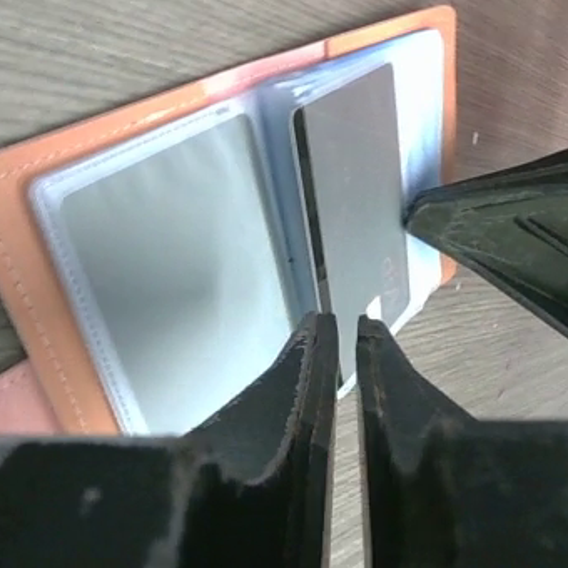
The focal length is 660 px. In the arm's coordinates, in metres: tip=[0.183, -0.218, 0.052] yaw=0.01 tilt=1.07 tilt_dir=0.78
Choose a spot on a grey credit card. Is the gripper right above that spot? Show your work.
Grey credit card: pixel (348, 157)
Spot straight below the gripper: (234, 306)
Offset right in the image ≈ 0.036 m
Offset up in the image ≈ 0.036 m
Image right, in the arm's axes = (cos(yaw), sin(yaw)) = (cos(0.01), sin(0.01)) = (1.000, 0.010)
Image up, in the arm's axes = (-sin(yaw), cos(yaw)) = (-0.010, 1.000)
Move = offset right · image right + offset up · image up = 0.036 · (1.000, 0.010) + 0.036 · (-0.010, 1.000) = (0.036, 0.036) m
Goal = tip + move = (0.183, -0.218) + (0.036, 0.036) = (0.219, -0.182) m
Length of the move = √(0.036² + 0.036²) = 0.051 m
Lined up (within 0.02 m)? 0.051 ≥ 0.02, so no
